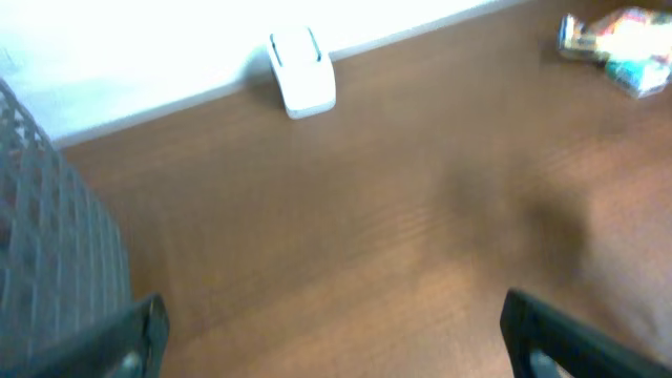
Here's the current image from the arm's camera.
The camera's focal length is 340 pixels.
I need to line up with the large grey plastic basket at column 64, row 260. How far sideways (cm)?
20.8 centimeters to the left
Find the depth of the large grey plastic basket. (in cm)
25.8 centimeters
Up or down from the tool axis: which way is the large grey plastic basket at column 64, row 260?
down
